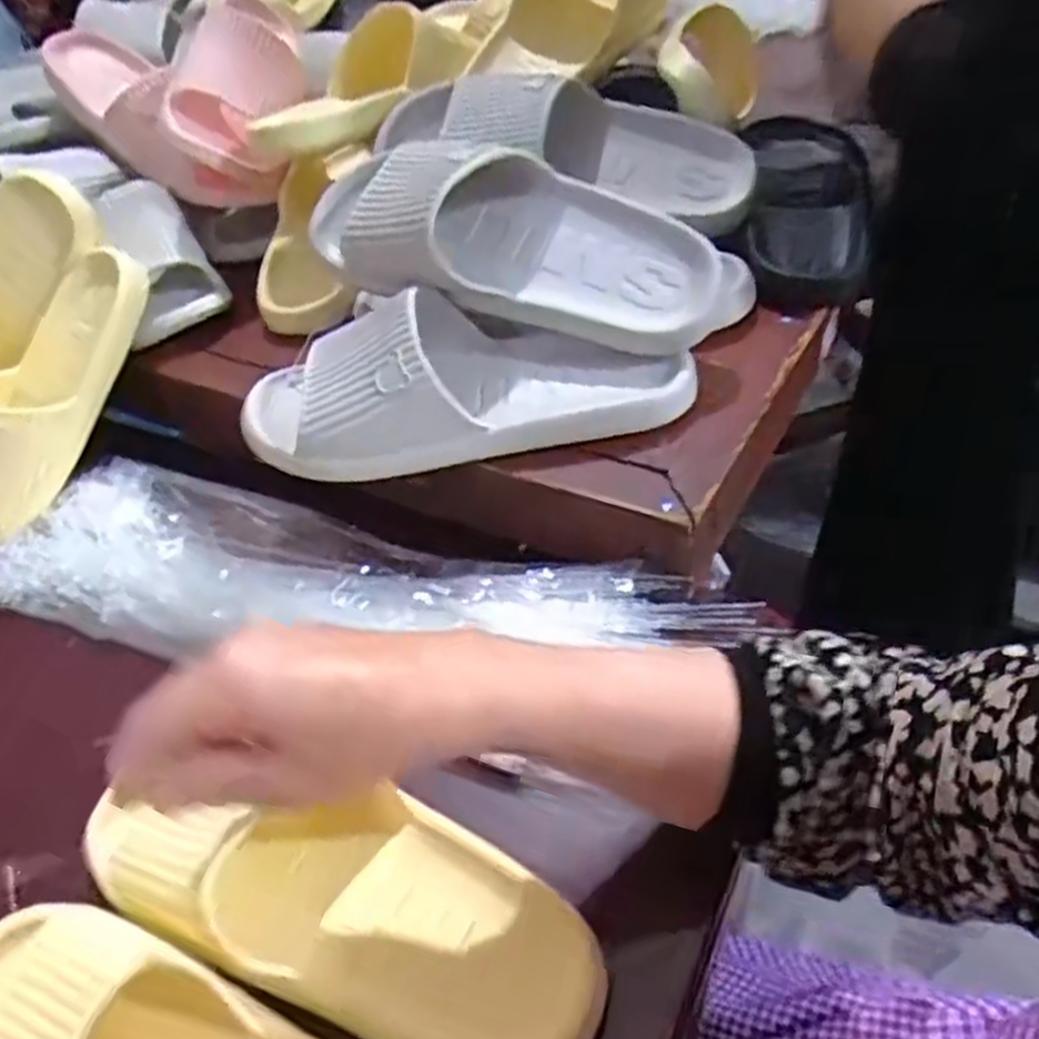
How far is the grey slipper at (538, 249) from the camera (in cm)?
53.8
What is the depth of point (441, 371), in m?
0.491
